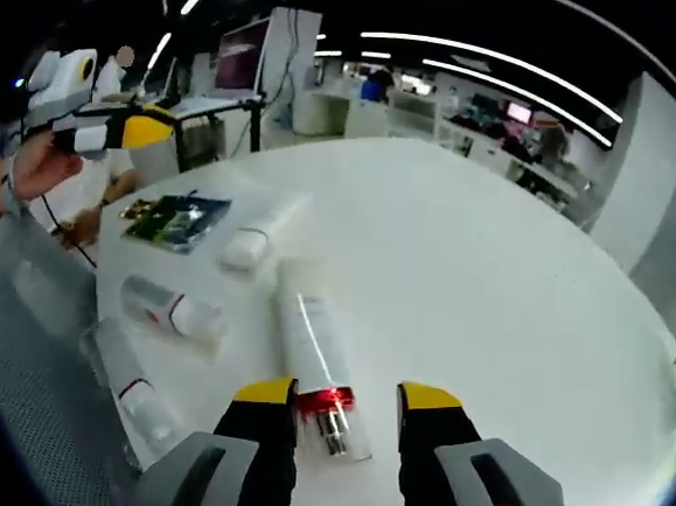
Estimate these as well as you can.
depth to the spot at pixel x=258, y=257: 243 mm
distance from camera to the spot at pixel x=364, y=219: 356 mm
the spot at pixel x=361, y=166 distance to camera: 546 mm
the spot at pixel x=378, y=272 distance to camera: 273 mm
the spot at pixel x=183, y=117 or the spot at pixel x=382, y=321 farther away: The spot at pixel x=183, y=117
